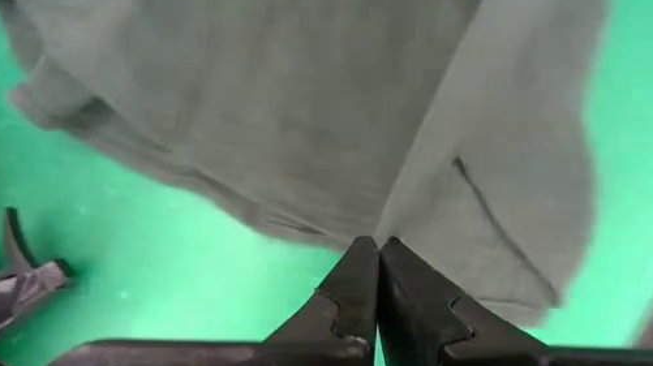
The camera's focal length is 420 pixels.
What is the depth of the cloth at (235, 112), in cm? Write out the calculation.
Actual size ≈ 31.6 cm
Edge pixels: (24, 112), (578, 112)
Apparent size = 578 − 24 = 554 px
Distance = focal length × actual size / apparent size = 420 × 31.6 / 554 = 24.0 cm
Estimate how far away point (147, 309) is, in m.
0.242
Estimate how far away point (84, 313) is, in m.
0.244
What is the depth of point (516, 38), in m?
0.229
